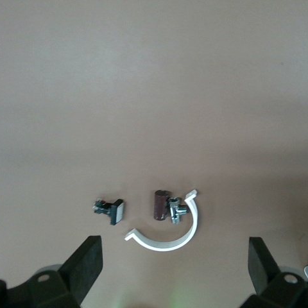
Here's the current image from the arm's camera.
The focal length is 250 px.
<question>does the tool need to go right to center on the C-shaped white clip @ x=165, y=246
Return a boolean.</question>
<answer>False</answer>
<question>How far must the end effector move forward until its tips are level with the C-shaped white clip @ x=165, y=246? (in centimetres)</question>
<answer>39.6</answer>
